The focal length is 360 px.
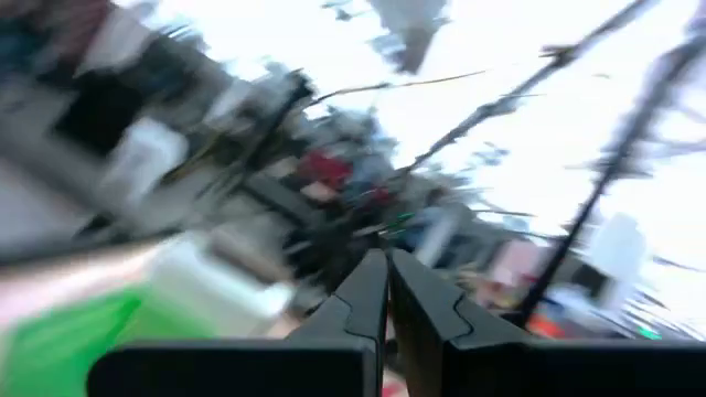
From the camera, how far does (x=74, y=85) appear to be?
11.246 feet

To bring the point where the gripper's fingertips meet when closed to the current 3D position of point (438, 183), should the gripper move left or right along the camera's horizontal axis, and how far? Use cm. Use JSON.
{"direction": "right", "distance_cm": 76.7}

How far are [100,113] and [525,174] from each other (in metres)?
4.10

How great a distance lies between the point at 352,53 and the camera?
11.365ft

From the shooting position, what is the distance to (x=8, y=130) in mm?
3204

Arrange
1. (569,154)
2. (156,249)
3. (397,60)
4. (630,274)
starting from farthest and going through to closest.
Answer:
(397,60), (569,154), (630,274), (156,249)

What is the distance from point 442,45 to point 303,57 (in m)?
1.35

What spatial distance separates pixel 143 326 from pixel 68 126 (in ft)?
13.34

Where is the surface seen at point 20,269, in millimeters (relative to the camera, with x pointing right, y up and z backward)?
(-394, -80, -415)

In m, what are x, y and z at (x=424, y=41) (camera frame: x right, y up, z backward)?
(0.655, 1.547, -3.429)

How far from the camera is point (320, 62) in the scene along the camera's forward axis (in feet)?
11.40

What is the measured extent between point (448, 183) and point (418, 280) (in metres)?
3.41

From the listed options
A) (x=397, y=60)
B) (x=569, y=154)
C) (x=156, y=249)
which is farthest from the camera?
(x=397, y=60)

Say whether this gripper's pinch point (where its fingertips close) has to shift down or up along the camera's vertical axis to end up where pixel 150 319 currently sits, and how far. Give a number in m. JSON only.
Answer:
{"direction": "down", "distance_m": 0.113}

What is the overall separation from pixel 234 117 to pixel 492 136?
2.50 metres

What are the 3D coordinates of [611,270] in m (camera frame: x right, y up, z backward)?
(1.955, -0.528, -2.707)

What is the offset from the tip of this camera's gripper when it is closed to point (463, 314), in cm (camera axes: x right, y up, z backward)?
(1.0, -0.2, 4.4)

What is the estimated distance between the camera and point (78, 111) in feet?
11.29

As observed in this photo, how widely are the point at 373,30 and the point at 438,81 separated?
80.2cm

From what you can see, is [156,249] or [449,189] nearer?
[156,249]

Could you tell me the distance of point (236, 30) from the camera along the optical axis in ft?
11.46

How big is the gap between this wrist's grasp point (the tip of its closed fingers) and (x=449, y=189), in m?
3.38

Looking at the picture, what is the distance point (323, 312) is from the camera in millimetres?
66

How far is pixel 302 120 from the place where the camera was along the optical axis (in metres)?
3.44

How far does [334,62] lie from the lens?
347.1cm

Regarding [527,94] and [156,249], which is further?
[527,94]

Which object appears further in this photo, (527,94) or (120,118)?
(120,118)
